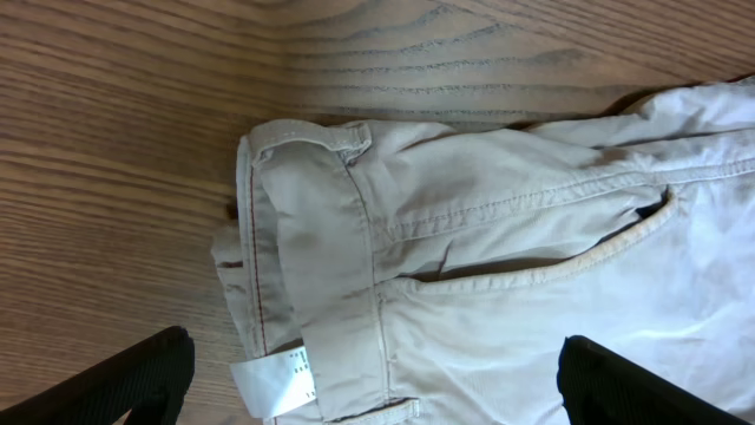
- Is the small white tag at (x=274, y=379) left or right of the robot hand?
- left
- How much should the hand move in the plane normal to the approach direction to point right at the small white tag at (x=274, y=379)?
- 56 mm to the left / 99 mm down
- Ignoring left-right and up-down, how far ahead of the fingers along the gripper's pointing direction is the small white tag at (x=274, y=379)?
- approximately 75 mm
